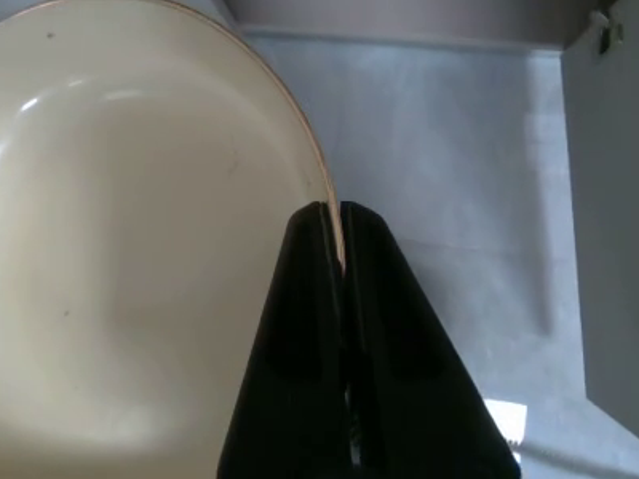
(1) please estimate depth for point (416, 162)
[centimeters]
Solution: Somewhere near 76 cm.
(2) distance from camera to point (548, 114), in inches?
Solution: The depth is 29 in.
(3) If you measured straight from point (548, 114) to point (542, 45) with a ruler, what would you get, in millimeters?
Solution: It's about 141 mm.
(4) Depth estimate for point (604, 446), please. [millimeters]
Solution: I'd estimate 721 mm.
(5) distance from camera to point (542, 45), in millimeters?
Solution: The depth is 624 mm.
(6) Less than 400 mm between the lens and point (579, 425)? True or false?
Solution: false
